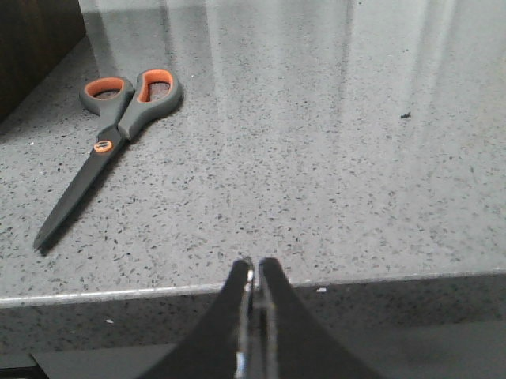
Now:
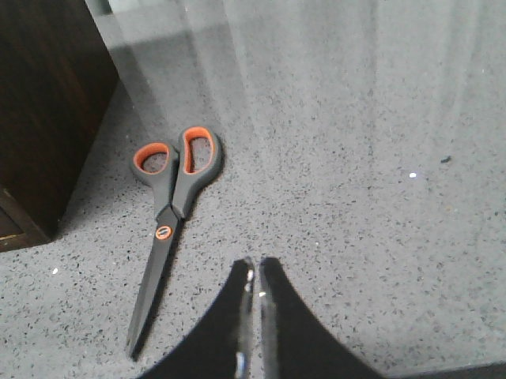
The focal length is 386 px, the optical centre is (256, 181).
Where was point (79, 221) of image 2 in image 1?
[11, 137]
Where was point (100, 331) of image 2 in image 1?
[9, 228]
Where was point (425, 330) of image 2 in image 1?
[371, 243]
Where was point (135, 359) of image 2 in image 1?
[44, 254]
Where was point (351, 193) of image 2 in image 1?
[309, 135]
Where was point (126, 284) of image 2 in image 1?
[50, 190]
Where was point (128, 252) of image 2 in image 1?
[60, 164]
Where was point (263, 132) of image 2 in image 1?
[227, 84]
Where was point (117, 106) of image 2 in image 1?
[78, 52]
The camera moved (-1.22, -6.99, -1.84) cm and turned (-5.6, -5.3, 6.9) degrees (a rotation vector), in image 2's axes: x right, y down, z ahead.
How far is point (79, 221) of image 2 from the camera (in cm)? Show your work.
Match in image 1: (11, 137)
Lens distortion: small
With the camera's turn undone = (11, 137) rotated by (5.6, 5.3, -6.9) degrees = (50, 128)
Disparity in y = 128 - 221 = -93 px
Pixels from centre = 128 - 181 = -53 px
Depth = (focal length * move down - pixels from centre * move ahead) / disparity = (386 * (-6.99) - (-53) * (-1.84)) / (-93) = (-2698.14 - 97.52) / (-93) = -2795.66 / (-93) = 30.1 cm
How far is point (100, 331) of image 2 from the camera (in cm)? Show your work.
Match in image 1: (9, 228)
Lens distortion: small
With the camera's turn undone = (9, 228) rotated by (5.6, 5.3, -6.9) degrees = (63, 214)
Disparity in y = 214 - 331 = -117 px
Pixels from centre = 214 - 181 = 33 px
Depth = (focal length * move down - pixels from centre * move ahead) / disparity = (386 * (-6.99) - 33 * (-1.84)) / (-117) = (-2698.14 - (-60.72)) / (-117) = -2637.42 / (-117) = 22.5 cm
